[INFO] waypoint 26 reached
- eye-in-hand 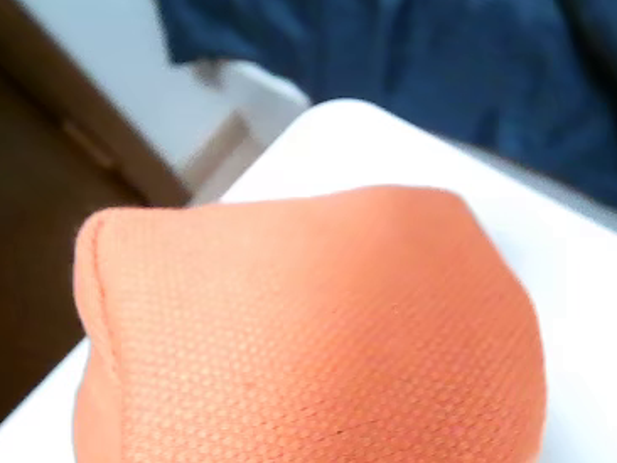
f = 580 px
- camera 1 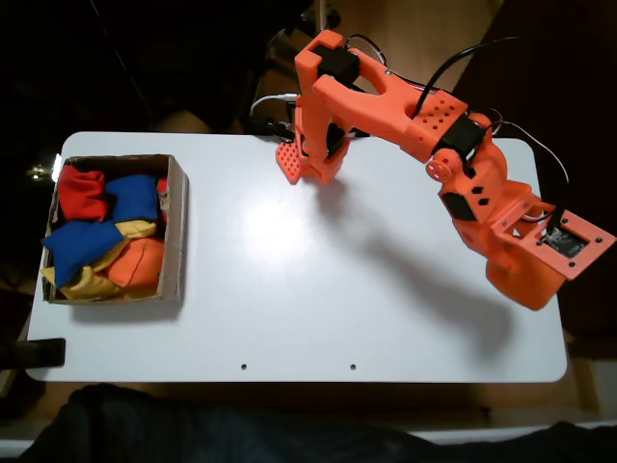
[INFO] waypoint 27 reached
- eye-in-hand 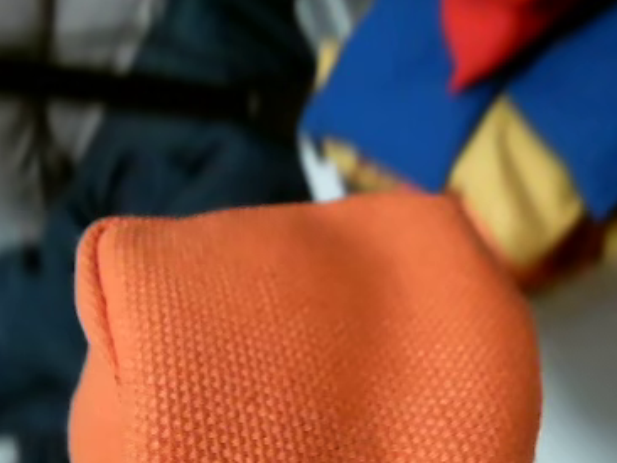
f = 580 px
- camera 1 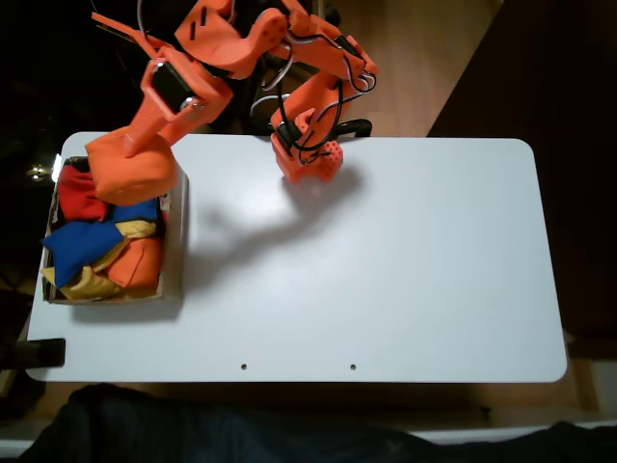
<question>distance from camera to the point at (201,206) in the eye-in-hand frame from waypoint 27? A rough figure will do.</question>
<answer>554 millimeters</answer>
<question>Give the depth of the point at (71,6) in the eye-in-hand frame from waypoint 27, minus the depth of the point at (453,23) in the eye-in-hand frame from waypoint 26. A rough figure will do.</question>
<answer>224 millimeters</answer>
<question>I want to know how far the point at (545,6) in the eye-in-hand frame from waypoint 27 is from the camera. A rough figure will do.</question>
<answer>151 millimeters</answer>
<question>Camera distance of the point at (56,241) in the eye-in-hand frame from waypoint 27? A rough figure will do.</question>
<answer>612 millimeters</answer>
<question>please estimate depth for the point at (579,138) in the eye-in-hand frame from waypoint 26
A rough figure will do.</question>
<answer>414 millimeters</answer>
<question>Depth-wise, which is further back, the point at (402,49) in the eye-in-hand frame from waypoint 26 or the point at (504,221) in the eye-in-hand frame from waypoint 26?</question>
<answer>The point at (402,49) in the eye-in-hand frame from waypoint 26</answer>
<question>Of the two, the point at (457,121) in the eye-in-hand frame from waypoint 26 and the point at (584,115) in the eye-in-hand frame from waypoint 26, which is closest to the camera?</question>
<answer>The point at (584,115) in the eye-in-hand frame from waypoint 26</answer>
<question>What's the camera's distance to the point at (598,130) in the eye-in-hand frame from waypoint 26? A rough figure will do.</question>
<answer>403 millimeters</answer>
